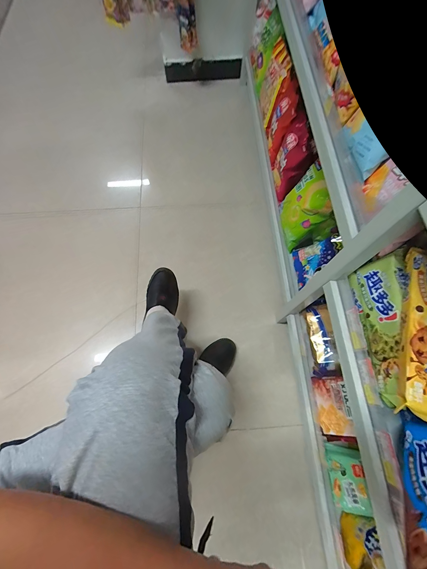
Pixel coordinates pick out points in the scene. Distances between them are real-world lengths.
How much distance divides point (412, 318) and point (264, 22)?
1200mm

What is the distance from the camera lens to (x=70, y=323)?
3.202ft

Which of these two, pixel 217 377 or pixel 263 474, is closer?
pixel 217 377

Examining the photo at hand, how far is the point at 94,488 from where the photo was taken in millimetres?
236

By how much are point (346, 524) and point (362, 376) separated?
399 mm

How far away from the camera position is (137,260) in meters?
0.97

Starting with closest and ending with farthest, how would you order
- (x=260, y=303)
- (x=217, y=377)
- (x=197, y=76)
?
(x=217, y=377), (x=260, y=303), (x=197, y=76)

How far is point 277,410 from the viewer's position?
0.76m

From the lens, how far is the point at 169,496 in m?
0.26

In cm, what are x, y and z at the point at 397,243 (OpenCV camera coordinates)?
(27.5, -6.1, 38.5)

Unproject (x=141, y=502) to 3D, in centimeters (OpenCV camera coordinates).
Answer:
(-7.1, 21.4, 24.6)

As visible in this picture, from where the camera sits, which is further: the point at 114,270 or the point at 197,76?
the point at 197,76

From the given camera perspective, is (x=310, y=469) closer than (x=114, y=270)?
Yes

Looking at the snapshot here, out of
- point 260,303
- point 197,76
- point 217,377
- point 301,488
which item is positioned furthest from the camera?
point 197,76

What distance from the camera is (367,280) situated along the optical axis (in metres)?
0.43

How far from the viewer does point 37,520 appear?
0.20m

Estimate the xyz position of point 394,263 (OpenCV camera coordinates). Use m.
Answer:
(0.275, -0.031, 0.391)

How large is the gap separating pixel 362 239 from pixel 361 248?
0.01 meters

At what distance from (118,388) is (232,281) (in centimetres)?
75.2

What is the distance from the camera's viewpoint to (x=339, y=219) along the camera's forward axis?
0.45 metres

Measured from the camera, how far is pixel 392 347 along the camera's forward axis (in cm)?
37.0

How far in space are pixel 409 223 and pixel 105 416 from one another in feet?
1.32

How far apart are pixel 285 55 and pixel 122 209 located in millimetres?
784
